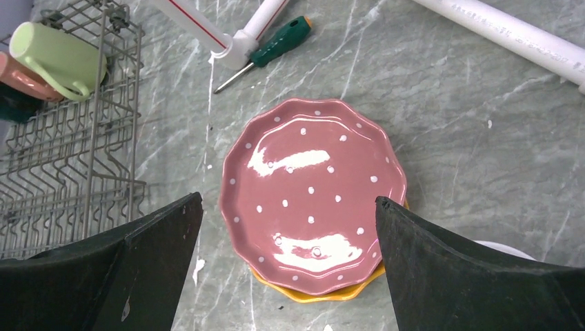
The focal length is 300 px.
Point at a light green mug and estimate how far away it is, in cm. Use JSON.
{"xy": [57, 55], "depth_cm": 44.7}
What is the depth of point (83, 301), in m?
0.07
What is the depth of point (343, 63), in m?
0.36
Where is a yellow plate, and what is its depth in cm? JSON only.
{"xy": [346, 293], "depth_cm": 28.6}
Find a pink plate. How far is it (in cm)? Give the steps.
Location: (311, 165)
Edge pixels: (274, 283), (344, 103)
Apparent size = √((344 - 274)² + (283 - 103)²) = 193 px
Physical size ≈ 19.5 cm
Distance from the camera = focal length · physical size / apparent size = 300 · 19.5 / 193 = 30.3 cm
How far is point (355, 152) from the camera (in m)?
0.30
